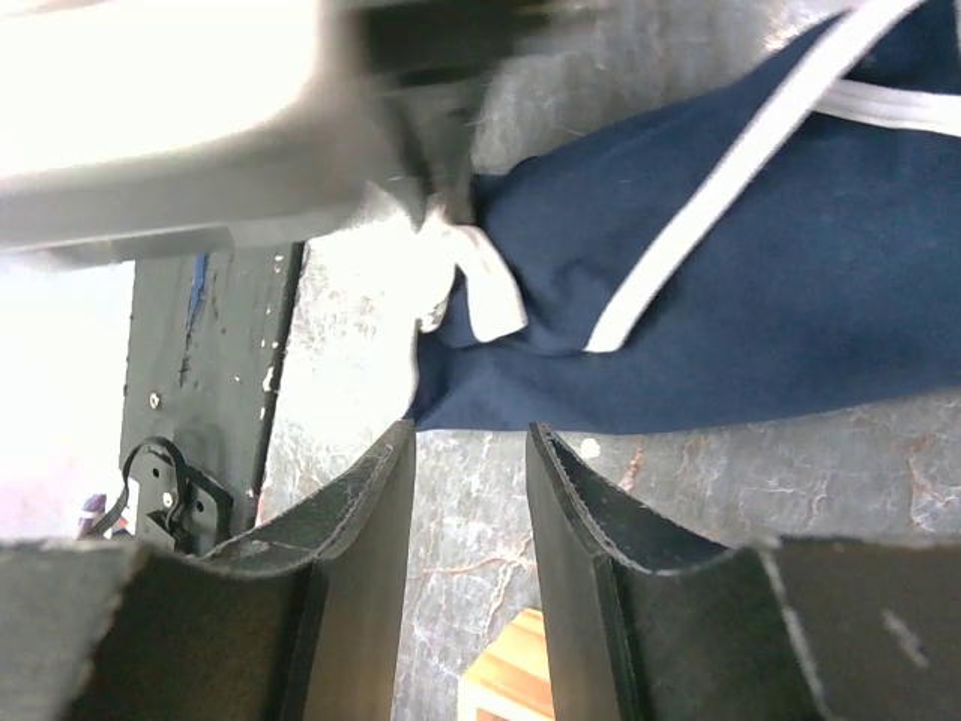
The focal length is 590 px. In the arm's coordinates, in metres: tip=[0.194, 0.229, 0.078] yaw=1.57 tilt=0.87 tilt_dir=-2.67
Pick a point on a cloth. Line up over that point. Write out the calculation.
Cloth: pixel (813, 301)
Going straight down, the gripper lands at: (547, 406)
Offset right in the image ~ 0.076 m
Offset up in the image ~ 0.036 m
Image right, in the arm's axes = (cos(yaw), sin(yaw)) = (cos(1.57), sin(1.57)) = (0.001, 1.000)
Image up, in the arm's axes = (-sin(yaw), cos(yaw)) = (-1.000, 0.001)
Move = offset right * image right + offset up * image up = 0.076 * (0.001, 1.000) + 0.036 * (-1.000, 0.001) = (-0.036, 0.076) m
New position = tip + move = (0.194, 0.229) + (-0.036, 0.076) = (0.158, 0.305) m
Length of the move = sqrt((-0.036)**2 + 0.076**2) = 0.084 m
Lined up before moving (within 0.02 m)? 0.084 >= 0.02, so no
